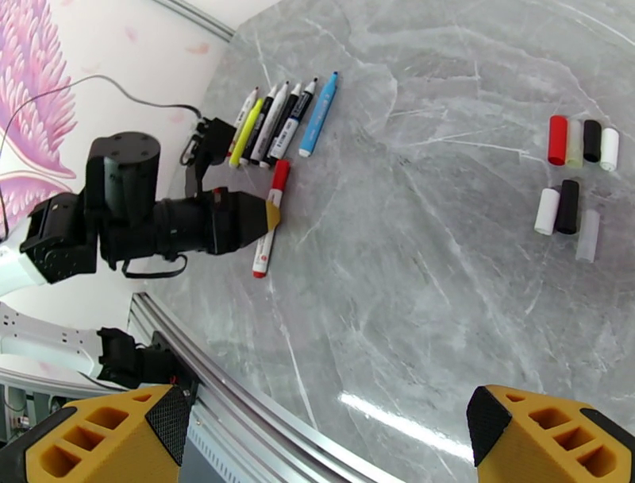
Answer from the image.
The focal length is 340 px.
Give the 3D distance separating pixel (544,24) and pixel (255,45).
56.9 centimeters
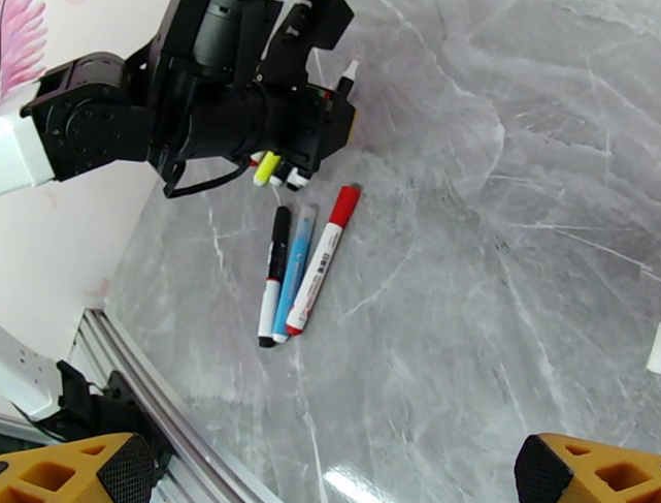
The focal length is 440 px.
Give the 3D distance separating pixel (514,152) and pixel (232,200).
34.2 centimeters
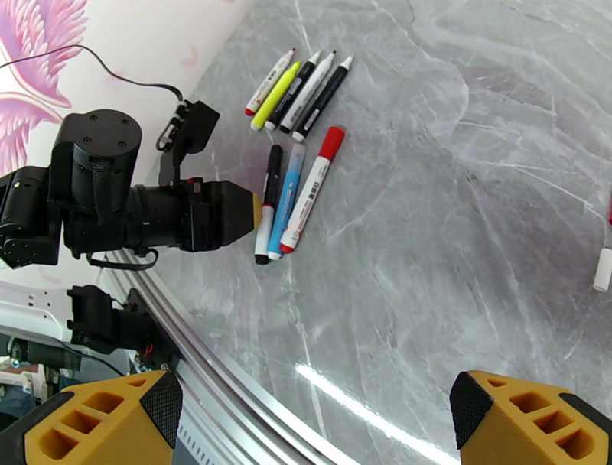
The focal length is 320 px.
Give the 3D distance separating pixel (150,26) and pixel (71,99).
23.2 centimeters
